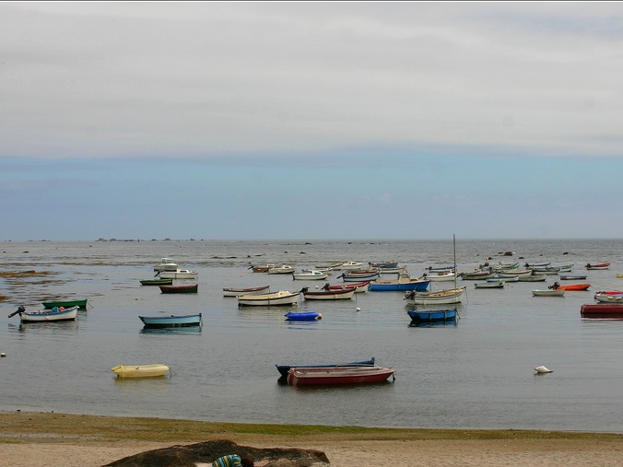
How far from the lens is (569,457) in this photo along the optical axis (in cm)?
1890

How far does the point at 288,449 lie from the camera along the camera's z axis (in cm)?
1706

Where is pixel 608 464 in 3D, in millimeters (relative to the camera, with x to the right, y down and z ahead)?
(6824, 5314, 18187)

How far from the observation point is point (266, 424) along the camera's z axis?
24.5m

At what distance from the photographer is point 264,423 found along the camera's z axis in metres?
24.7

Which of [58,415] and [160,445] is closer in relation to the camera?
[160,445]

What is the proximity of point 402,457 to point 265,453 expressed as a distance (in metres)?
3.49

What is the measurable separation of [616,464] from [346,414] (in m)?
9.94

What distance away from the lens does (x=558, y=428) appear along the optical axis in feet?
78.0

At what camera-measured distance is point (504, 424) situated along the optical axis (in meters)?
24.6

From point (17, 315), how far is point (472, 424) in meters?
40.7

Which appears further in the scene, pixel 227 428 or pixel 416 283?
pixel 416 283

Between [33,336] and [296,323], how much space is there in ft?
55.5

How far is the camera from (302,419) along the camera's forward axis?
25370 millimetres

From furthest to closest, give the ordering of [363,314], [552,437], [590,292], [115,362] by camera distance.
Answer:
[590,292] > [363,314] > [115,362] > [552,437]

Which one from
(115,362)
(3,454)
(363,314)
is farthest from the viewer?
(363,314)

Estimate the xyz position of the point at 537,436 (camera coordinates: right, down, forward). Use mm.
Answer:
(6403, 5741, 22412)

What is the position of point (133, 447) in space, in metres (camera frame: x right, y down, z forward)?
(-4.50, 5.39, 19.87)

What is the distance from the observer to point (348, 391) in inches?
1171

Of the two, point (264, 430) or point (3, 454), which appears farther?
point (264, 430)

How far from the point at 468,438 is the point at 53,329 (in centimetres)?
3473

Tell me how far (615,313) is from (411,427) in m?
36.2

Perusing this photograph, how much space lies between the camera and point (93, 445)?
2016 cm
